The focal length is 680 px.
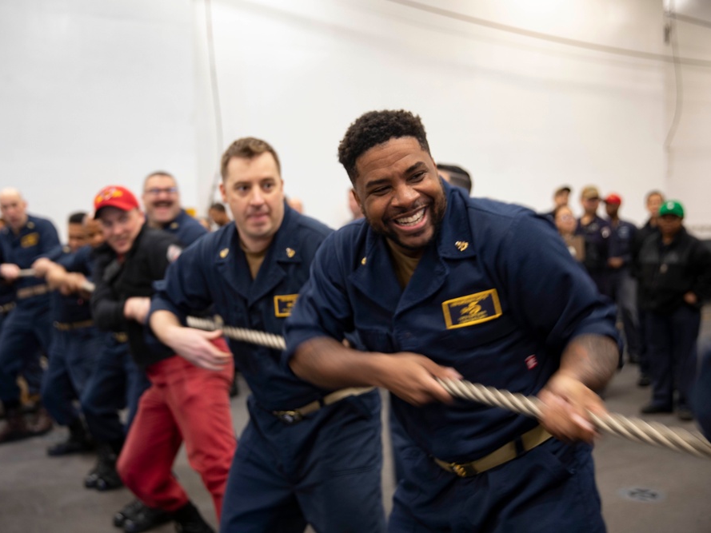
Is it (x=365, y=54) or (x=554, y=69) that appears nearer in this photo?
(x=365, y=54)

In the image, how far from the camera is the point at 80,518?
12.4ft

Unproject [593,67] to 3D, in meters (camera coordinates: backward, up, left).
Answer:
(-9.83, 2.87, -3.44)

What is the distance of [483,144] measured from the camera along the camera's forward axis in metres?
8.53

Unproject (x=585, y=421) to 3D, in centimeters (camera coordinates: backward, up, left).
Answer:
(-127, -29, -43)

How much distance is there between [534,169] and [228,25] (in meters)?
4.43

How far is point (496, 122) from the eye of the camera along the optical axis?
871 centimetres

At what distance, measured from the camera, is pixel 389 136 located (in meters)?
1.54

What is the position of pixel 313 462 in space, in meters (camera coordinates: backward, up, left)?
(-2.18, -0.63, 0.14)

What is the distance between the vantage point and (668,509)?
3.42m

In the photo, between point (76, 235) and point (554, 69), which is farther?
point (554, 69)

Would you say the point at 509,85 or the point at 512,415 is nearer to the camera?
the point at 512,415

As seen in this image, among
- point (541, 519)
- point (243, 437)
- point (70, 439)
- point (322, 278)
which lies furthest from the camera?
point (70, 439)

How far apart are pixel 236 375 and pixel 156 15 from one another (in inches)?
165

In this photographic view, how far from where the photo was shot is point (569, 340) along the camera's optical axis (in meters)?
1.47

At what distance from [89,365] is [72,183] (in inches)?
142

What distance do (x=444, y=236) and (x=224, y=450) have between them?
163cm

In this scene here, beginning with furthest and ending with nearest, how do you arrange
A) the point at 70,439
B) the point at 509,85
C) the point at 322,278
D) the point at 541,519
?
the point at 509,85, the point at 70,439, the point at 322,278, the point at 541,519

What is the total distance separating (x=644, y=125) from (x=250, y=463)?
993 centimetres

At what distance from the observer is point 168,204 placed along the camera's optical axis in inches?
173

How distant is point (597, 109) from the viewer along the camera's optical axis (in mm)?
9908

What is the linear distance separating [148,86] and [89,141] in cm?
92

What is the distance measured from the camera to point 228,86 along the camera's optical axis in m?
7.44
